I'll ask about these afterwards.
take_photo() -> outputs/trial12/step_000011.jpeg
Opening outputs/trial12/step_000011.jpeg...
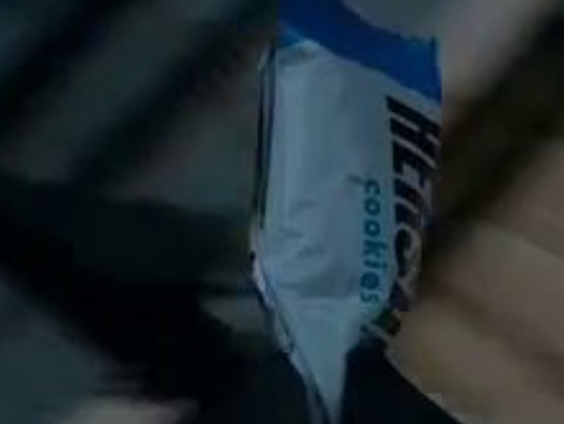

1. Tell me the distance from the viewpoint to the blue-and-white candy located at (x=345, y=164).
10.8 cm
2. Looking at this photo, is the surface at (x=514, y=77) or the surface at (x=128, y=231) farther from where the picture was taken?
The surface at (x=514, y=77)
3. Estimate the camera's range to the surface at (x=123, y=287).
42.7 cm
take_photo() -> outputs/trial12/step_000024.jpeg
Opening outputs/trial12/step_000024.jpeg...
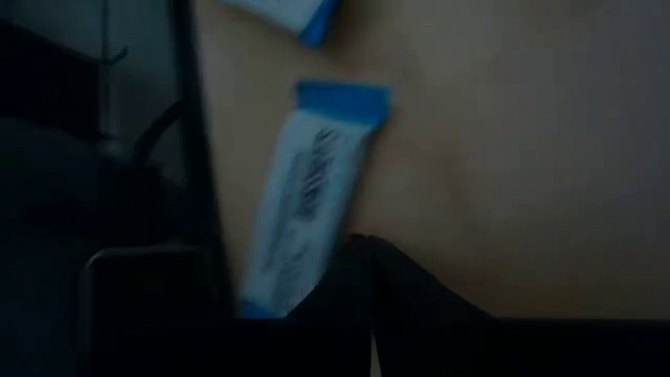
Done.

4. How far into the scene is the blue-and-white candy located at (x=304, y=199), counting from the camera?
11.6 cm
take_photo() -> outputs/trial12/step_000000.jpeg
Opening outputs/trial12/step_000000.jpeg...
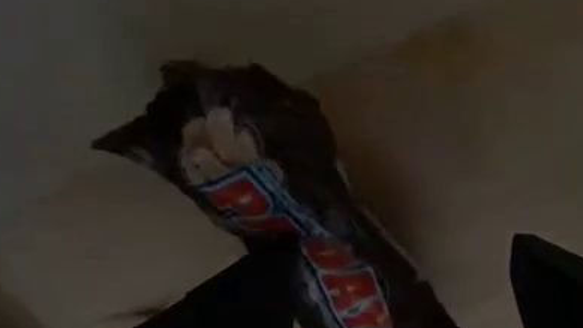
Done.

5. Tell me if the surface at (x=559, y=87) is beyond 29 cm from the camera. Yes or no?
No
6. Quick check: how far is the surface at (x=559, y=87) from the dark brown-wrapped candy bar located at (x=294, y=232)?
7.7 cm
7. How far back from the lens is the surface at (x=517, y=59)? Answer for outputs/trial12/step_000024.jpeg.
8.9 cm
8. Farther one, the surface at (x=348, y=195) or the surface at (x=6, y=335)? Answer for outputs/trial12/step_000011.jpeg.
The surface at (x=6, y=335)
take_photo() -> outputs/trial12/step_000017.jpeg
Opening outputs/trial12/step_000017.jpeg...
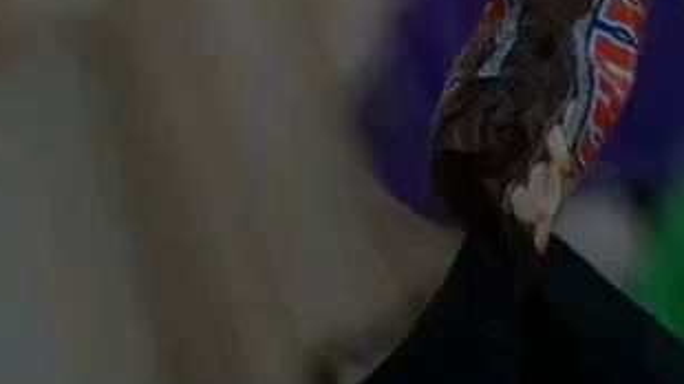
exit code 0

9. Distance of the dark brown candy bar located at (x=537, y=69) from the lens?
9.3 cm
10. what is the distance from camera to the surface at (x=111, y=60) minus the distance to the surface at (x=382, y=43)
-5.6 cm
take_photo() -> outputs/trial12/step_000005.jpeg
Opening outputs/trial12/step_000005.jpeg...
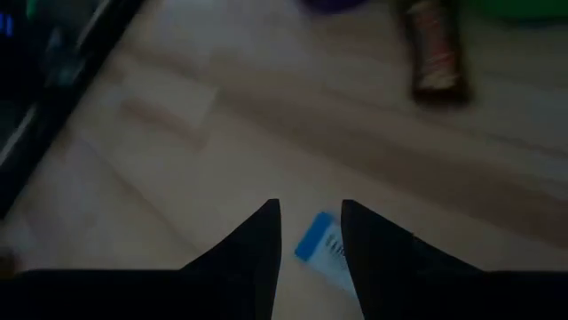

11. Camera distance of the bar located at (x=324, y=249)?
18.7 cm
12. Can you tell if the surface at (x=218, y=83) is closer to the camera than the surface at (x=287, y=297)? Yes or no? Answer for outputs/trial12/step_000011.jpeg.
No
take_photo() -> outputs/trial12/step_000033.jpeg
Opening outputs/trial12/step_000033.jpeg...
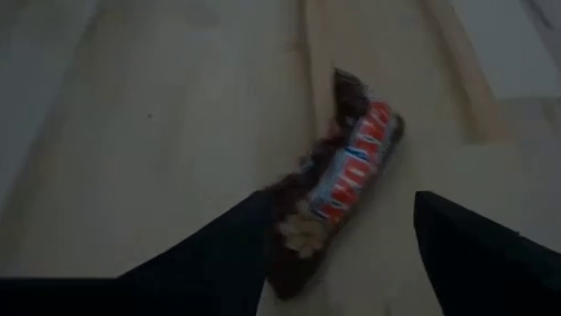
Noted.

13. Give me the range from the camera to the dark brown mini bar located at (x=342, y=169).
14.1 cm
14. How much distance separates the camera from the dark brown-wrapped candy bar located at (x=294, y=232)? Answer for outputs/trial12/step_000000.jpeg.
10.0 cm
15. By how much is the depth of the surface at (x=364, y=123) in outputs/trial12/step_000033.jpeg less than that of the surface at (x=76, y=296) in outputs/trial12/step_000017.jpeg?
13.4 cm
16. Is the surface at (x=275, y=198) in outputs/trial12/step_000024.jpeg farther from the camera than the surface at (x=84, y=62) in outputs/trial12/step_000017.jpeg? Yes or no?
No
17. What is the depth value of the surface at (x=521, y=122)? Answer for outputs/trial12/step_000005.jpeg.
16.2 cm
